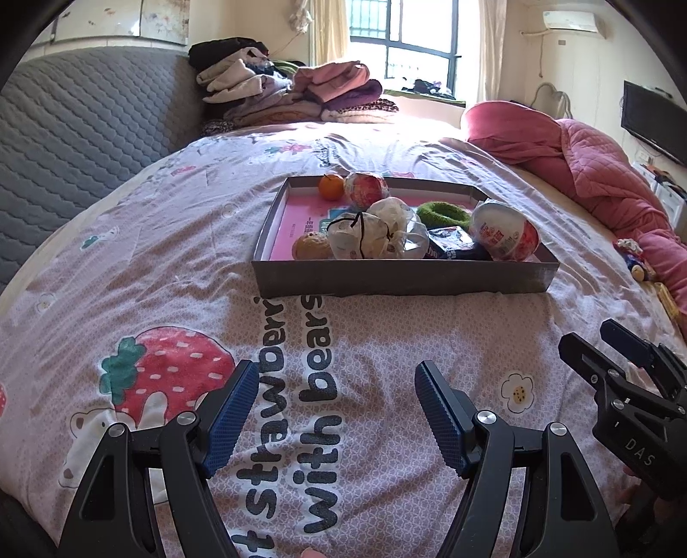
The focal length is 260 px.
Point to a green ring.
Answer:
(442, 213)

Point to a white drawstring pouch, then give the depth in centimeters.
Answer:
[367, 236], 21.3 centimeters

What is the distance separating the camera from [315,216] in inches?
12.66

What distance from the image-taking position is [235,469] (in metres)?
0.113

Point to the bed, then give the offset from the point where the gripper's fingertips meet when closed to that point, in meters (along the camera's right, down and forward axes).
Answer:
(129,266), offset (-0.245, -0.068, 0.106)

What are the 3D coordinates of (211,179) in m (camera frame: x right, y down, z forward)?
(-0.251, -0.226, 0.442)

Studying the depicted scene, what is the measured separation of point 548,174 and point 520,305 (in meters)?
0.759

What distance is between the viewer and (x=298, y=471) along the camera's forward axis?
4.61 inches

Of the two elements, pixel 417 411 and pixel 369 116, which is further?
pixel 369 116

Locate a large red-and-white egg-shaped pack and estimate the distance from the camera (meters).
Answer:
[504,231], 0.191 meters

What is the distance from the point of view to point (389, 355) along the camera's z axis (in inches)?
6.64

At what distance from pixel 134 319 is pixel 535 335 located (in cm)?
35.0

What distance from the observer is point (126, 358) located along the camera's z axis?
15.0 centimetres

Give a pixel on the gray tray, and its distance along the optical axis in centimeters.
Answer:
[403,281], 20.6 centimeters

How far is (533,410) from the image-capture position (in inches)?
5.31

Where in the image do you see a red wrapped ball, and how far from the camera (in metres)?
(366,190), 0.291 metres

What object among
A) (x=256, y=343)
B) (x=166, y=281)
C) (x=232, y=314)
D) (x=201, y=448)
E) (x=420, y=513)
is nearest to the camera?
(x=201, y=448)

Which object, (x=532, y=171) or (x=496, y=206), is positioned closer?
(x=496, y=206)

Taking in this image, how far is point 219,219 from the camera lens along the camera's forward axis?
314mm

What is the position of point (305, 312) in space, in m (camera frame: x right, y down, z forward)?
(-0.026, 0.013, 0.199)

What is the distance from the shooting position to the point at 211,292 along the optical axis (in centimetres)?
21.9

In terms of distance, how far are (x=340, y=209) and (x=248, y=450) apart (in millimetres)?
299

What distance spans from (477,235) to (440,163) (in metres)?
0.444
